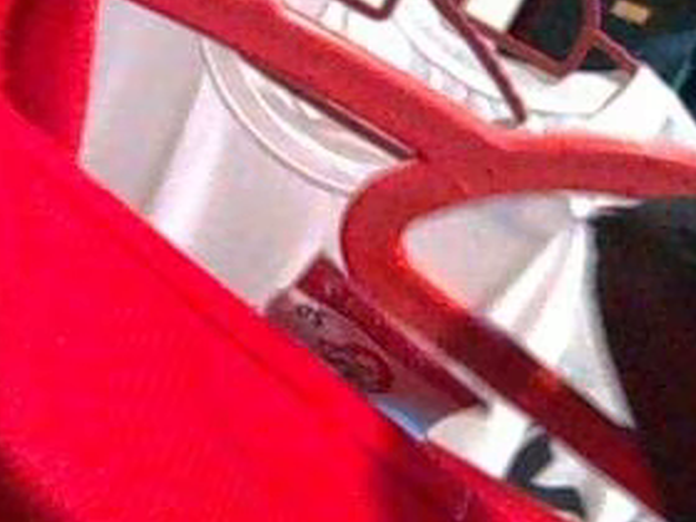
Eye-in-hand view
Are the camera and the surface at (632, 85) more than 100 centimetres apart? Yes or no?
No
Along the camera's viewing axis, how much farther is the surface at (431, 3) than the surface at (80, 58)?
Depth difference is 43.6 centimetres.
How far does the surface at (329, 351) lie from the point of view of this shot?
The surface at (329, 351) sits about 13.3 centimetres away.
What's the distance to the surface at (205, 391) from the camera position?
9.8 centimetres, roughly.
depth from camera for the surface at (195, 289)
Depth: 10.4 centimetres.
